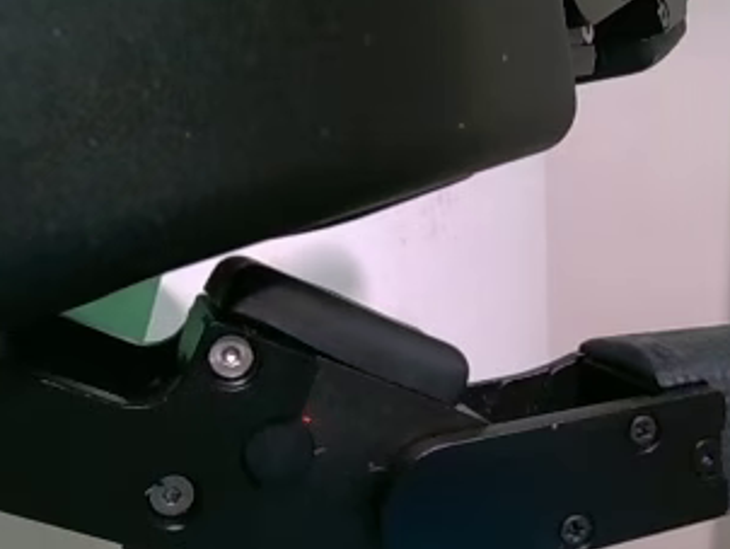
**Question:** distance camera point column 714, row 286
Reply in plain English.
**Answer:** The camera sees point column 714, row 286 at a depth of 63.0 cm.

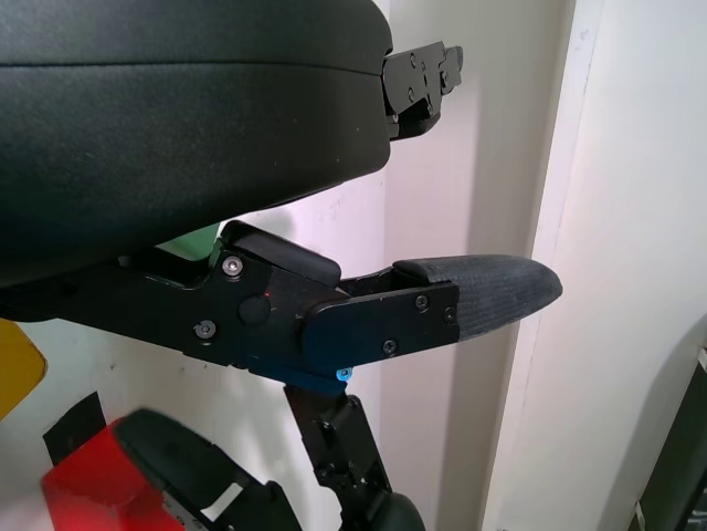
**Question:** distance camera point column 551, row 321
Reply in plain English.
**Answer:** The camera sees point column 551, row 321 at a depth of 65.5 cm.

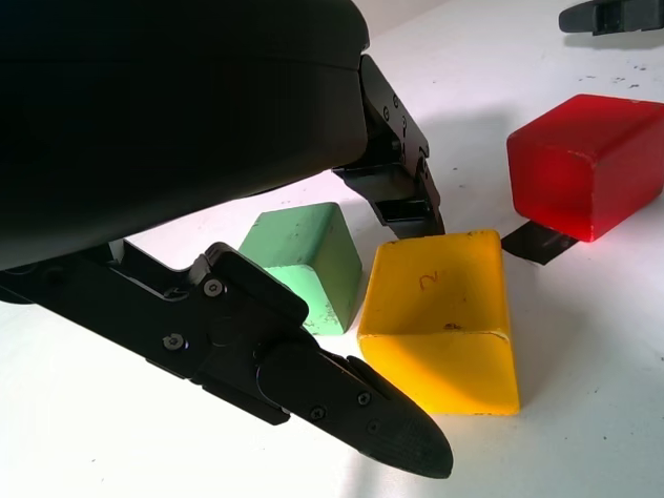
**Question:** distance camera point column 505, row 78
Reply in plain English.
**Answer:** The camera sees point column 505, row 78 at a depth of 34.2 cm.

